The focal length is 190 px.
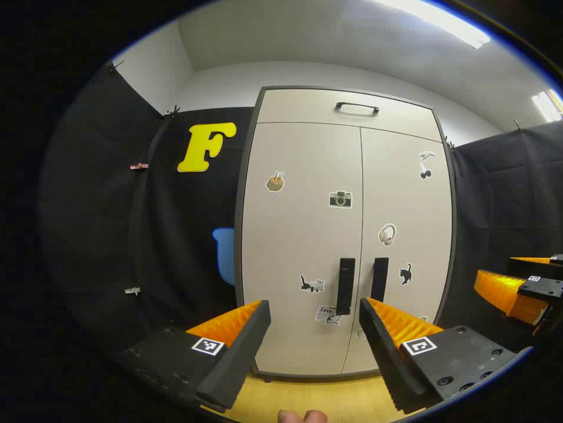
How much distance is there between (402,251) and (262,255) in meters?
0.301

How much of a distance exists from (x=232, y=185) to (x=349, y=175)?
0.560 meters

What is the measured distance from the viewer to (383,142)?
0.367 meters

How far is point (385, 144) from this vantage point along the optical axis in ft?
1.200

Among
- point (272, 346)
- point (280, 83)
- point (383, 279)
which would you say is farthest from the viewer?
point (280, 83)

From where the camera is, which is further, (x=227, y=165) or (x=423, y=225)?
(x=227, y=165)

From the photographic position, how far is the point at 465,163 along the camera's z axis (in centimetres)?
67.5

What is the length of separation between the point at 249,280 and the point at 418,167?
0.481m

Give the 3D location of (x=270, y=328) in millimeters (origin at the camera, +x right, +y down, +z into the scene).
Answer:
(-43, 307, 370)

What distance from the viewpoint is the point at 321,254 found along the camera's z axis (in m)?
0.367

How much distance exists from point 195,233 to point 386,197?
2.453 feet

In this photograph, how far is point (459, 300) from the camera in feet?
1.516

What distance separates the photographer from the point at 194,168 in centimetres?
79.7

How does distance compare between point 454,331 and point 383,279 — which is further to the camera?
point 383,279

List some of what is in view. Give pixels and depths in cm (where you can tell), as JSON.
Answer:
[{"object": "pale shoe cabinet", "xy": [345, 246], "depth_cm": 36.2}, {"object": "dark bar handle", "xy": [358, 104], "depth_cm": 38.2}, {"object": "light wooden floor", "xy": [315, 396]}]

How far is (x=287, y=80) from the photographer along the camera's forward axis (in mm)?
957

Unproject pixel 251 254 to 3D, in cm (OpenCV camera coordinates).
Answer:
(-6.4, 10.0, 38.3)

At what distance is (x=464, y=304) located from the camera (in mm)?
449
